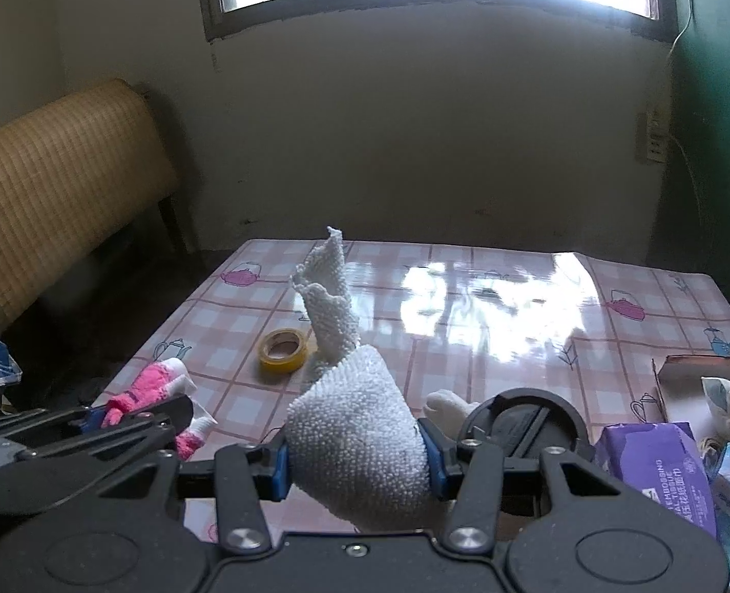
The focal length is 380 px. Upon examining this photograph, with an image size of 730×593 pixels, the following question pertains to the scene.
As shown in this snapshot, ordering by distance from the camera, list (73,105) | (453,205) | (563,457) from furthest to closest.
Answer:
1. (453,205)
2. (73,105)
3. (563,457)

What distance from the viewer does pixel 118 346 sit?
105.9 centimetres

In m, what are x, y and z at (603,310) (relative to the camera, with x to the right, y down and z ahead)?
(0.312, 0.010, 0.426)

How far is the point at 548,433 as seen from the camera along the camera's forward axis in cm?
19.2

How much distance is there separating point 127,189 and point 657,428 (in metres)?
1.195

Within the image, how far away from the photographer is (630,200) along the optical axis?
96.9 cm

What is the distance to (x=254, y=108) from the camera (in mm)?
1053

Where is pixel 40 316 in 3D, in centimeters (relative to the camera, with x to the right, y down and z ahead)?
(-103.6, 2.6, 88.4)

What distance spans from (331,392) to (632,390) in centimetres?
37.6

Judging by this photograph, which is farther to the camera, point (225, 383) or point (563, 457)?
point (225, 383)

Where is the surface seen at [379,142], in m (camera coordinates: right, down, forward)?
(0.044, -0.458, 1.062)

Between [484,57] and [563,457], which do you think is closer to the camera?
[563,457]

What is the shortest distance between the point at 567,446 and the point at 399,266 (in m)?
0.396

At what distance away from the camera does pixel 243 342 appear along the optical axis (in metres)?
0.453

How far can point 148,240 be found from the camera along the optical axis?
1283 millimetres

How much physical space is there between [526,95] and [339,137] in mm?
560

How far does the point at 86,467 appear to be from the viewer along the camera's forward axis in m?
0.079

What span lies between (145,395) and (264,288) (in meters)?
0.396

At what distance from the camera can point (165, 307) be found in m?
1.206

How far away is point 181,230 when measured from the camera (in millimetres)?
1347

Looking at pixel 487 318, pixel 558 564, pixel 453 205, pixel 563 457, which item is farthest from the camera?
pixel 453 205

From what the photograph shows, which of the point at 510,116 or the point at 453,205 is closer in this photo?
the point at 510,116

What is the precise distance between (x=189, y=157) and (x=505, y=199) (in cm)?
105.9
